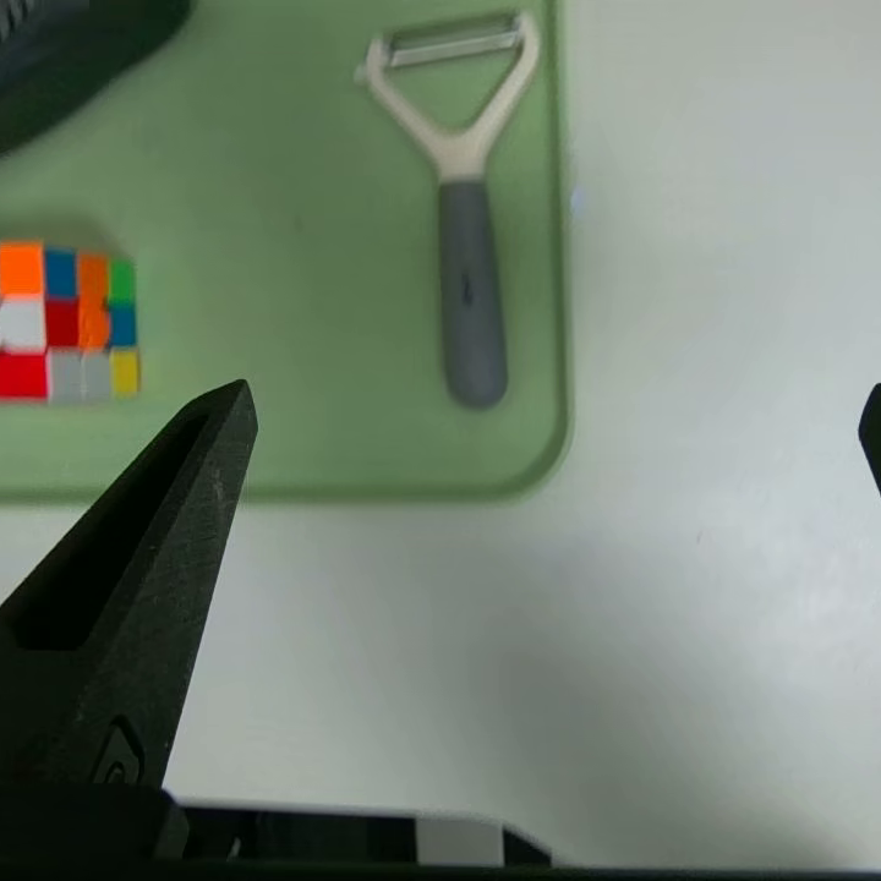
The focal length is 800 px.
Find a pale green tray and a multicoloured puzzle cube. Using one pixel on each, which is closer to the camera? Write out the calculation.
Pale green tray: pixel (239, 169), depth: about 32.0 cm
Multicoloured puzzle cube: pixel (21, 304), depth: about 27.9 cm
Comparison: 27.9 < 32.0
Closer to the camera: multicoloured puzzle cube
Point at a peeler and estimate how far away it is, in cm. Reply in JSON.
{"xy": [466, 38], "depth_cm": 30.0}
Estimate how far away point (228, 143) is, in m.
0.319
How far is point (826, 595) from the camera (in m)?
0.310
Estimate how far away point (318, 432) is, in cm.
32.9
